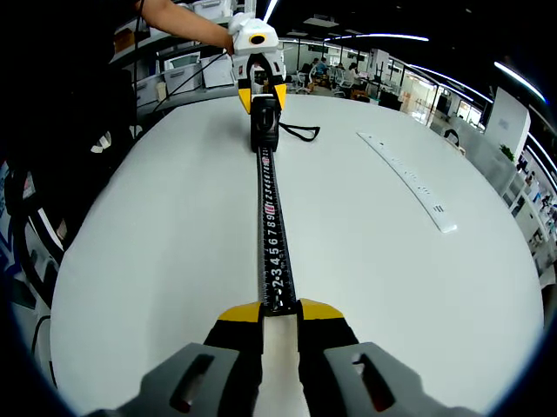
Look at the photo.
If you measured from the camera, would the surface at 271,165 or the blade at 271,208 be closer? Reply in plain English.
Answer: Between the surface at 271,165 and the blade at 271,208, the one closer to the camera is the blade at 271,208.
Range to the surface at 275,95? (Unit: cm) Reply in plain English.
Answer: The distance from the camera to the surface at 275,95 is 26.6 centimeters.
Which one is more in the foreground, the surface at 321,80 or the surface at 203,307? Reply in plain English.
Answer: Between the surface at 203,307 and the surface at 321,80, the nearer to the camera turns out to be the surface at 203,307.
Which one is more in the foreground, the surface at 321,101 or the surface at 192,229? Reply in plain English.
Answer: Of the surface at 321,101 and the surface at 192,229, the lower depth value goes to the surface at 192,229.
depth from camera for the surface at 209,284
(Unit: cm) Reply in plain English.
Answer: From where the picture was taken, the surface at 209,284 is about 14.0 centimeters away.
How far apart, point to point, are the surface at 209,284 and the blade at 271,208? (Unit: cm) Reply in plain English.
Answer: Measured point to point, the surface at 209,284 and the blade at 271,208 are 9.7 centimeters apart.
